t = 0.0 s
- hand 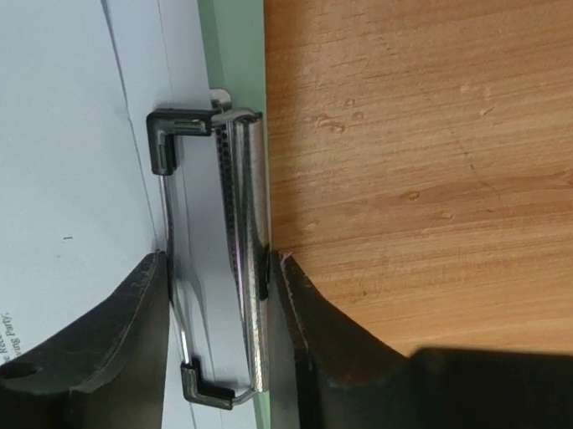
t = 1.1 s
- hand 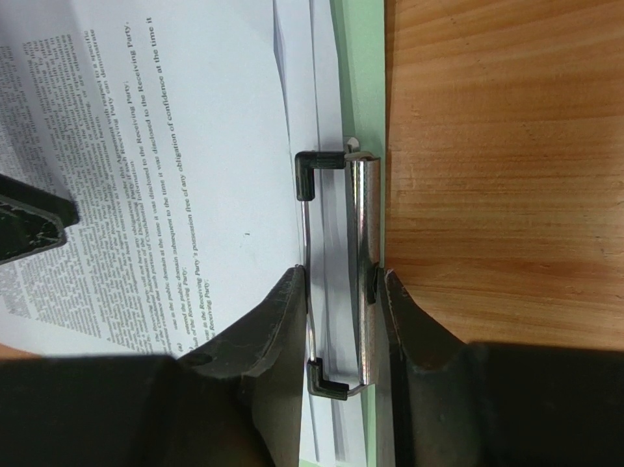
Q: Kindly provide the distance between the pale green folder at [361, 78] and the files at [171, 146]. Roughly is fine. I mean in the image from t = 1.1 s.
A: The distance separating the pale green folder at [361, 78] and the files at [171, 146] is roughly 9 centimetres.
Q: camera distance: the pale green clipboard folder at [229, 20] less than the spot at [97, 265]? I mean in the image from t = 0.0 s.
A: Yes.
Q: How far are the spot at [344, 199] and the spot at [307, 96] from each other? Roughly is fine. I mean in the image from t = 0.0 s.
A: The Euclidean distance from the spot at [344, 199] to the spot at [307, 96] measures 3 centimetres.
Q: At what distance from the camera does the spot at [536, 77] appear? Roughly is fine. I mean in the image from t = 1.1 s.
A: The camera's distance to the spot at [536, 77] comes out to 11 centimetres.
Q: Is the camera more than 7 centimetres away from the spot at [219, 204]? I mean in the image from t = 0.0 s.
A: Yes.
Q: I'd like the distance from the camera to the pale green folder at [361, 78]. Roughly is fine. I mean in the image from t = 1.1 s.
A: The distance from the camera to the pale green folder at [361, 78] is 13 centimetres.
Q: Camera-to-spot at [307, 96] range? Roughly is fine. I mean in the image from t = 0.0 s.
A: Measured from the camera, the spot at [307, 96] is 13 centimetres away.
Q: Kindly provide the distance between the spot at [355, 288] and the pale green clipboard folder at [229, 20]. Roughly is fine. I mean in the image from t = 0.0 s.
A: The distance from the spot at [355, 288] to the pale green clipboard folder at [229, 20] is 8 centimetres.
